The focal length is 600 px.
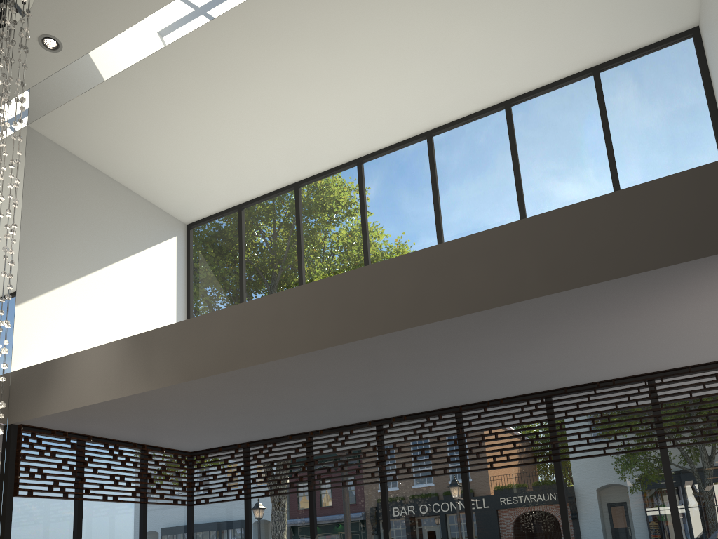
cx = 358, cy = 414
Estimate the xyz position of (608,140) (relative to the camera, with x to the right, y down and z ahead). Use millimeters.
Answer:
(2362, -2589, 5714)

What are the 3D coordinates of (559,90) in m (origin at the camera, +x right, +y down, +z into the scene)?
(2.01, -3.25, 6.06)

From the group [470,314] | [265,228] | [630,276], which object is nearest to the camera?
[630,276]

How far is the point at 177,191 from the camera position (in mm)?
7440

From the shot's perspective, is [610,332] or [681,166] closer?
[610,332]

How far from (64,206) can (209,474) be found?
3.33 metres

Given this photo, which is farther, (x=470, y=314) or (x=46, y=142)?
(x=46, y=142)

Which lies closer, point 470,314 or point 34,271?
point 470,314

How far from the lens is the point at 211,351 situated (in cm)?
449

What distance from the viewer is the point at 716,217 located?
10.0 feet

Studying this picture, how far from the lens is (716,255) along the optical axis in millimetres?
3041

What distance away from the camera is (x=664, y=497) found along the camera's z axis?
5.02 metres

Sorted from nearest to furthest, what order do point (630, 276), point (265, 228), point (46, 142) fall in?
point (630, 276) < point (46, 142) < point (265, 228)

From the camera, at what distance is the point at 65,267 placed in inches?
249

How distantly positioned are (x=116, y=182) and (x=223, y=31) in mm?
2627

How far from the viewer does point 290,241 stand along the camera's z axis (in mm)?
7333

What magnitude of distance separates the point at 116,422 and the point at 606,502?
4.48 meters

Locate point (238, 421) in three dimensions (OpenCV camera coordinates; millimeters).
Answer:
(-1185, 65, 5957)

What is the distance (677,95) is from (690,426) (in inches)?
120

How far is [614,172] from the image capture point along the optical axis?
5638 millimetres

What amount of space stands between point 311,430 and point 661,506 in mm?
3476

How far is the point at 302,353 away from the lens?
13.5 ft

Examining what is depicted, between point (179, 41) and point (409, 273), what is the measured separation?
134 inches
